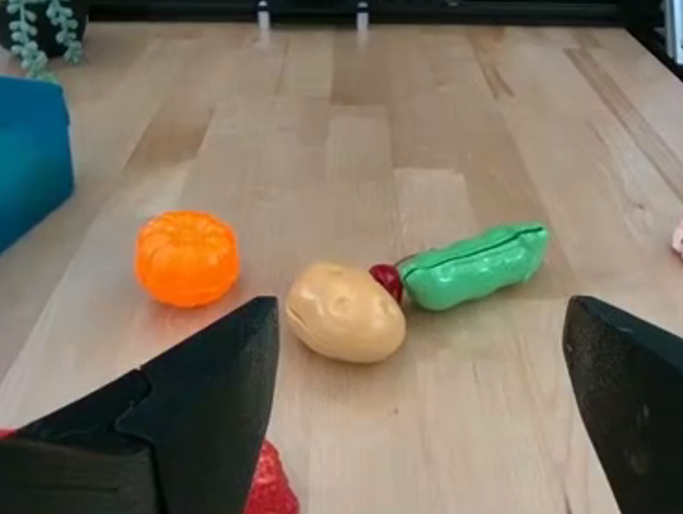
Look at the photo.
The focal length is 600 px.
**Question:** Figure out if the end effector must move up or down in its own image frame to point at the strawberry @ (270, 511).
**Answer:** Going by the hand-eye camera, the hand must shift toward the strawberry @ (270, 511) down.

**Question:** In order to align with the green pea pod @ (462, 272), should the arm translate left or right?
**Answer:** For alignment with the green pea pod @ (462, 272), the direction of travel is right.

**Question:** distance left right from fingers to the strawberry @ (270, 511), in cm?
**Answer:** The TCP must translate sideways to align with the strawberry @ (270, 511), by 4.2 centimetres left.

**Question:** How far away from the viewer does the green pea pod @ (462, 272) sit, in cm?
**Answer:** The green pea pod @ (462, 272) is at a depth of 29.2 centimetres.

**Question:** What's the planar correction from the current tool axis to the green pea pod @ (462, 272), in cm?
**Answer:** In the gripper frame, pointing the fingers straight at the green pea pod @ (462, 272) calls for a shift of 3.9 centimetres right and 6.6 centimetres down.

